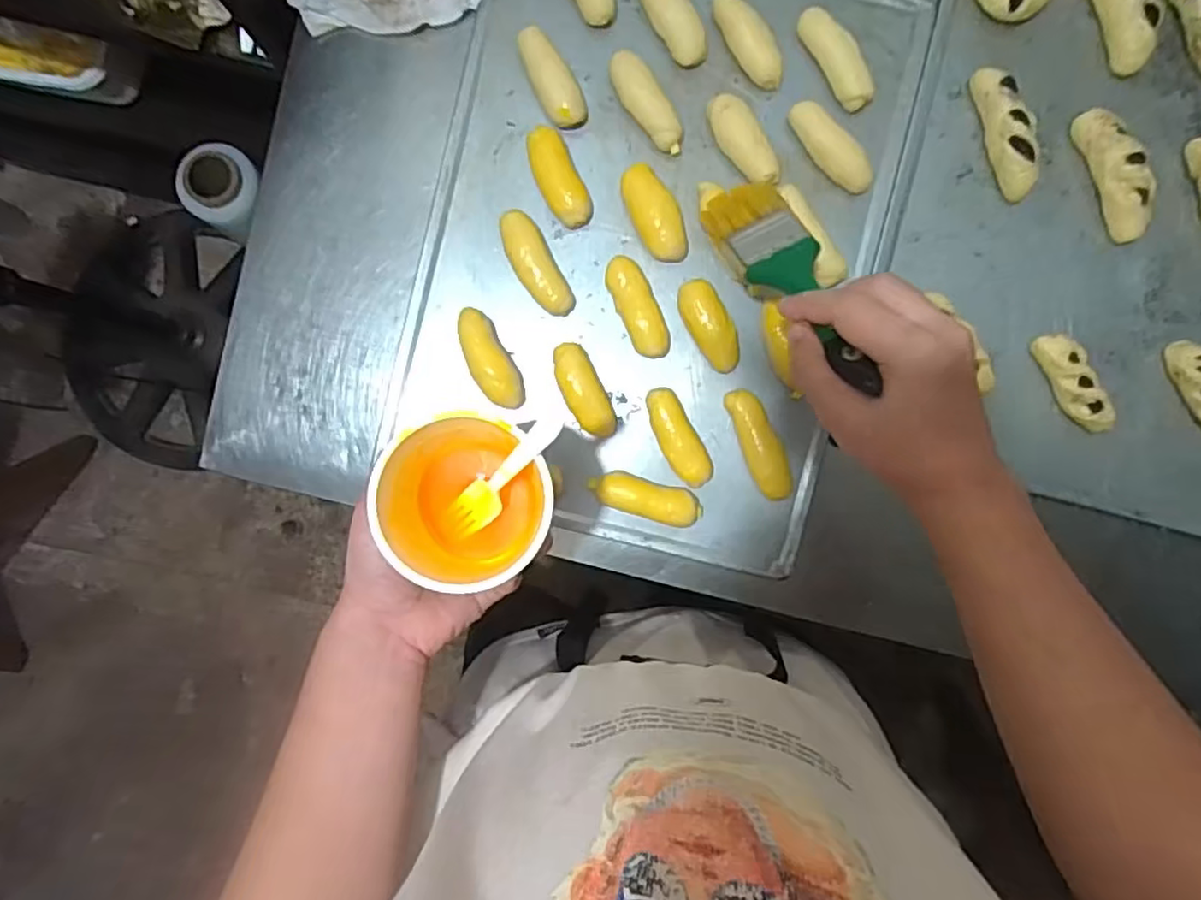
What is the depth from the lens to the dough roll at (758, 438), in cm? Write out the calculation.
Edge pixels: (739, 389), (782, 500)
Physical size parallel to the image plane ≈ 9.0 cm
Apparent size = √((782 − 739)² + (500 − 389)²) = 119 px
Focal length ≈ 660 px
Distance = focal length × physical size / apparent size = 660 × 9.0 / 119 = 49.9 cm
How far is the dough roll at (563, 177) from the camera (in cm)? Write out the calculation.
Edge pixels: (534, 128), (580, 227)
Physical size parallel to the image plane ≈ 8.1 cm
Apparent size = √((580 − 534)² + (227 − 128)²) = 109 px
Distance = focal length × physical size / apparent size = 660 × 8.1 / 109 = 49.0 cm
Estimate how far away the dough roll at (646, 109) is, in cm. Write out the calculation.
Edge pixels: (614, 53), (678, 155)
Physical size parallel to the image plane ≈ 8.9 cm
Apparent size = √((678 − 614)² + (155 − 53)²) = 120 px
Distance = focal length × physical size / apparent size = 660 × 8.9 / 120 = 49.0 cm
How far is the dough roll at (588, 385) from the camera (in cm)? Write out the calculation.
Edge pixels: (559, 345), (607, 438)
Physical size parallel to the image plane ≈ 7.9 cm
Apparent size = √((607 − 559)² + (438 − 345)²) = 105 px
Distance = focal length × physical size / apparent size = 660 × 7.9 / 105 = 49.7 cm
